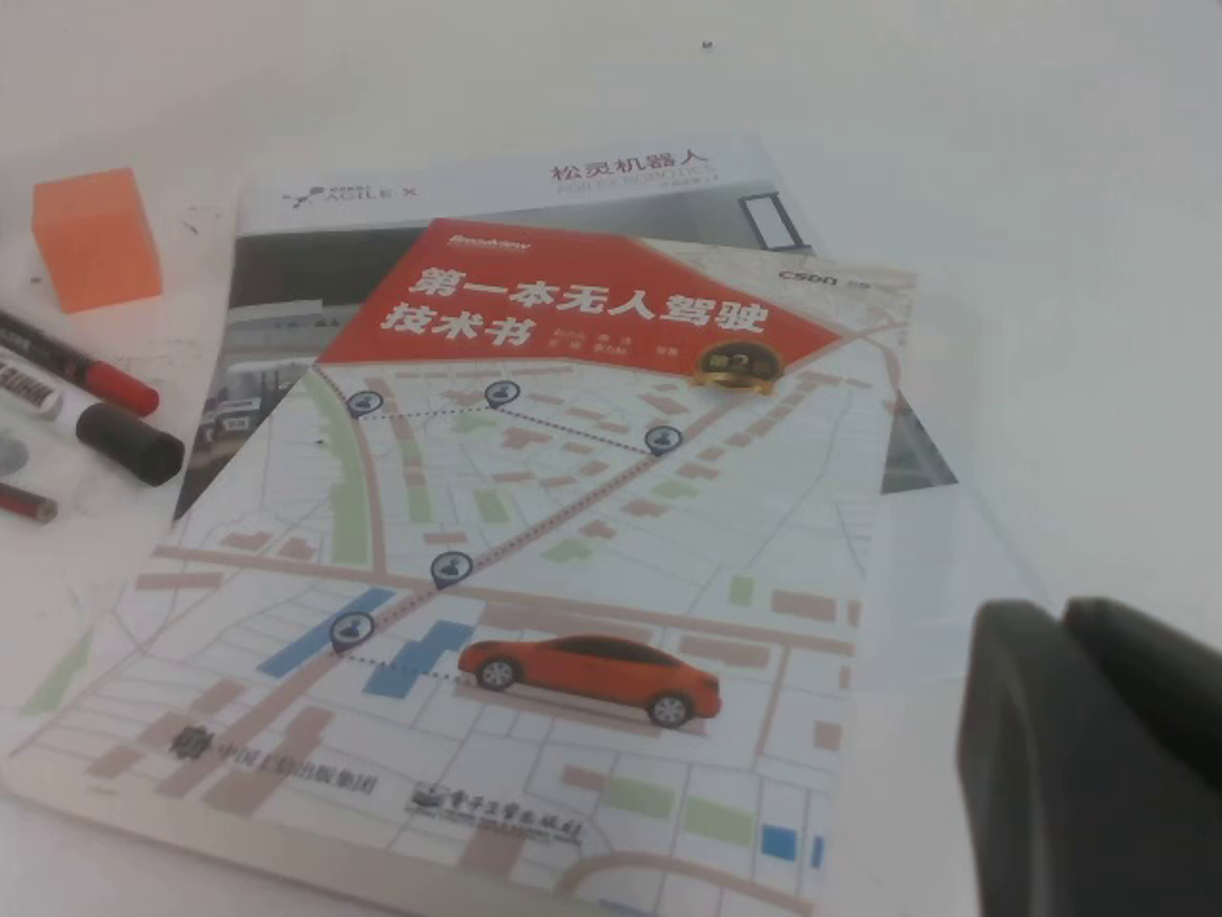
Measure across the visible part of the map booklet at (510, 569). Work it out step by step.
Physical size ≈ 17.5 cm
Opposite edges: (179, 523), (860, 618)
Apparent size = √((860 - 179)² + (618 - 523)²) = 688 px
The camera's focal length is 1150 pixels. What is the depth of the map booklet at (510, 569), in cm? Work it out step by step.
Distance from the camera = focal length × physical size / apparent size = 1150 × 17.5 / 688 = 29.3 cm
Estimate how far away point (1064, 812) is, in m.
0.07
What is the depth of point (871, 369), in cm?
33.8
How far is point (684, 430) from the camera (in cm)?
32.1
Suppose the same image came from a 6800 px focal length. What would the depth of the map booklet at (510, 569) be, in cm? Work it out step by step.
Distance from the camera = focal length × physical size / apparent size = 6800 × 17.5 / 688 = 173.0 cm
